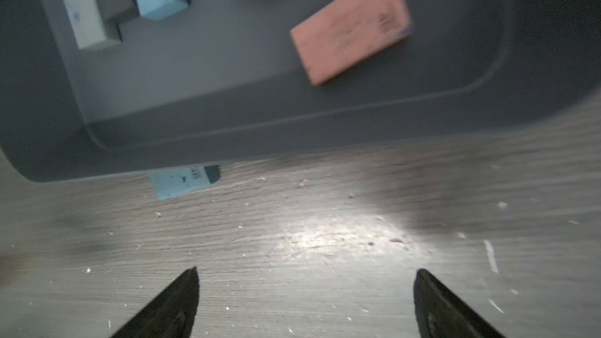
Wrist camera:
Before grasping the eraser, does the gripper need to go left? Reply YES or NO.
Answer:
YES.
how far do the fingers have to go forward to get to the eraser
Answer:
~0.052 m.
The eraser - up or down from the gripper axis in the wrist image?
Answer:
Up.
